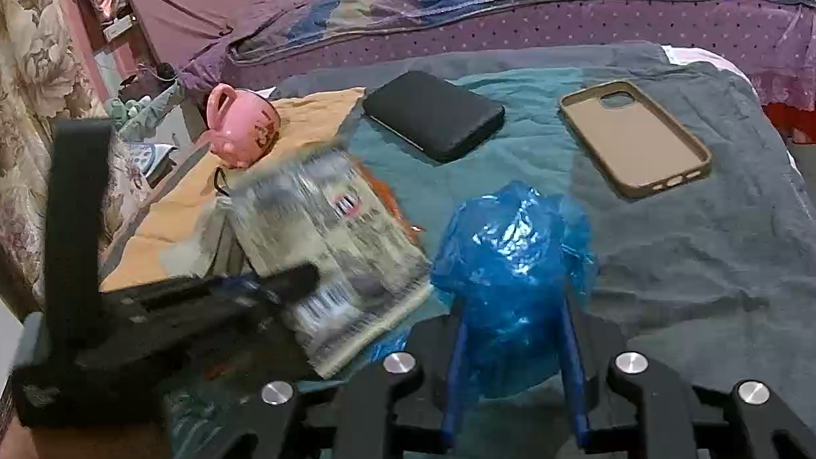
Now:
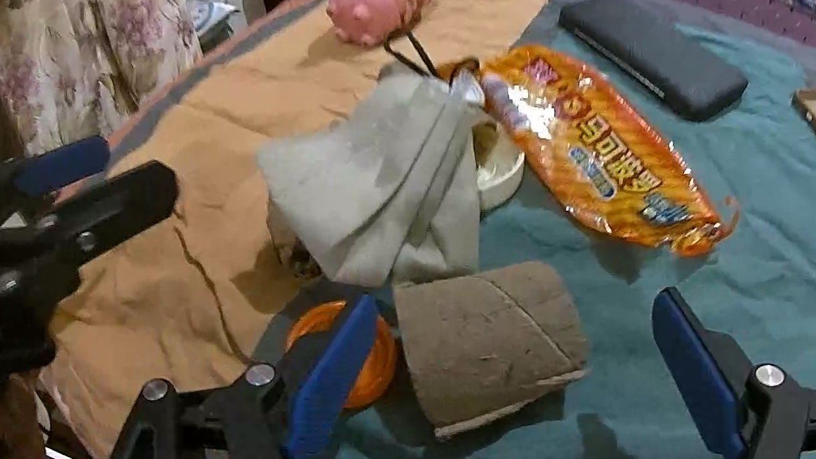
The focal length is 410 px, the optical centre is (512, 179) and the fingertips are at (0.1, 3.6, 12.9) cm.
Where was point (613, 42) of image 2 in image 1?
[391, 118]
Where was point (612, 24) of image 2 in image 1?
[395, 102]
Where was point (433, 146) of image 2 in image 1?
[223, 248]
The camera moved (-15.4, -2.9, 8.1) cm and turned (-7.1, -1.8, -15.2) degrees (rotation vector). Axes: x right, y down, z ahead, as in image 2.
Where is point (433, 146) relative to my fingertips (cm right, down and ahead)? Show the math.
In image 1: (223, 248)
Lens distortion: too large to triangulate
Depth ≈ 14.6 cm
Right of the camera = (x - centre x) * depth / focal length = (433 - 512) * 14.6 / 410 = -2.8 cm
Down from the camera = (y - centre y) * depth / focal length = (146 - 179) * 14.6 / 410 = -1.2 cm
Offset = (right, down, depth) - fingertips = (-2.8, -1.2, 14.6) - (0.1, 3.6, 12.9) = (-2.9, -4.8, 1.7) cm
Between the fingers? no
